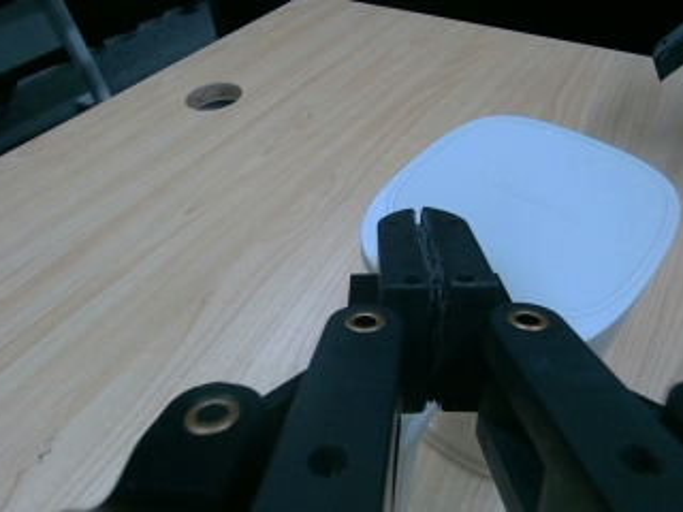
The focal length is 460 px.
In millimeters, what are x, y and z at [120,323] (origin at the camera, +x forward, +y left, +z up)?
(263, 119, -37)

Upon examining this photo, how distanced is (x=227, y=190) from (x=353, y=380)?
0.950 ft

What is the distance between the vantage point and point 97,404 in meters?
0.231

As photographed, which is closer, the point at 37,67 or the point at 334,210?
the point at 334,210

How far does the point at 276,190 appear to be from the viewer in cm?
32.8

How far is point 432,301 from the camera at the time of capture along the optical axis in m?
0.083

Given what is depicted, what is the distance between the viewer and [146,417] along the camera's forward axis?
22.4cm

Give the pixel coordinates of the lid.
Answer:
(541, 201)

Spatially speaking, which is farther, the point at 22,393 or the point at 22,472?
the point at 22,393

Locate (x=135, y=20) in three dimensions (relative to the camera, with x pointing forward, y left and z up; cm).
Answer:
(210.6, 89.3, 103.3)

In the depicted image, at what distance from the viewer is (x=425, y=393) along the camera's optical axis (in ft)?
0.283

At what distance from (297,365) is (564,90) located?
1.084 feet

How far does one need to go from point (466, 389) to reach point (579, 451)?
0.119ft

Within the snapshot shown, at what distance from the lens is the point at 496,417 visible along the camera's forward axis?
0.078 metres

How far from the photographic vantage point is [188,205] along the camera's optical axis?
0.327 m

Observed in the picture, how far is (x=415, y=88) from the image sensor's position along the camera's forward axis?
1.336 feet

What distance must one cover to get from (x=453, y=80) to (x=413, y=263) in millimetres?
371

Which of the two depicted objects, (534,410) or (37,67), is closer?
(534,410)
